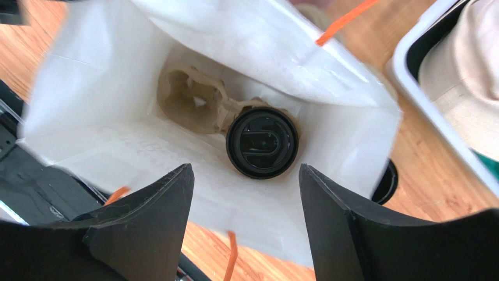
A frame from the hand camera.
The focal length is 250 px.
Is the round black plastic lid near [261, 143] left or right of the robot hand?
Right.
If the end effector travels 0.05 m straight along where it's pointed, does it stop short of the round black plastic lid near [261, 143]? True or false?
True.
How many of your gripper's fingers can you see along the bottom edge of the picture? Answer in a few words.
Two gripper fingers.
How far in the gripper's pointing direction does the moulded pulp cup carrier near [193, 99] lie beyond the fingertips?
Around 0.221 m.
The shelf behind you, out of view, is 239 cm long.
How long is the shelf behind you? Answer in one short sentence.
The shelf behind me is 239 cm long.
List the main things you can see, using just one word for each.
Bag, lid, carrier, tub, cloth
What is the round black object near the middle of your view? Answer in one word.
Lid
